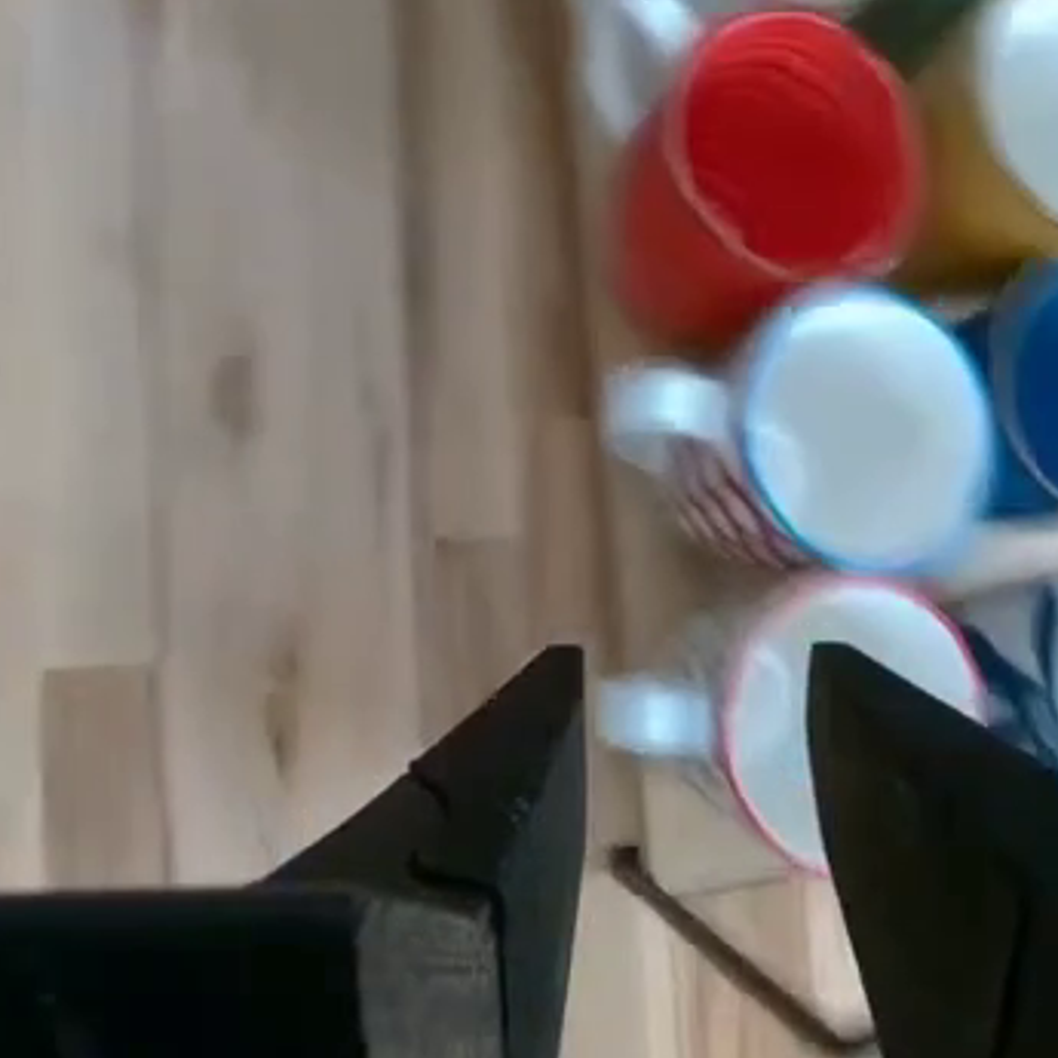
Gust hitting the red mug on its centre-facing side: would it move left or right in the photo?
Right
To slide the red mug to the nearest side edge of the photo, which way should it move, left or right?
Right
